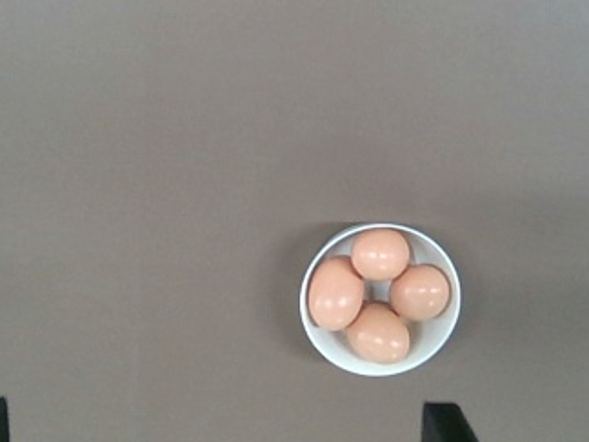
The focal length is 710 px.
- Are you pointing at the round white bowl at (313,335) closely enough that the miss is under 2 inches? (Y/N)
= N
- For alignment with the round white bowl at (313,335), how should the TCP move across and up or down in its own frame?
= right 1.9 inches and down 4.4 inches
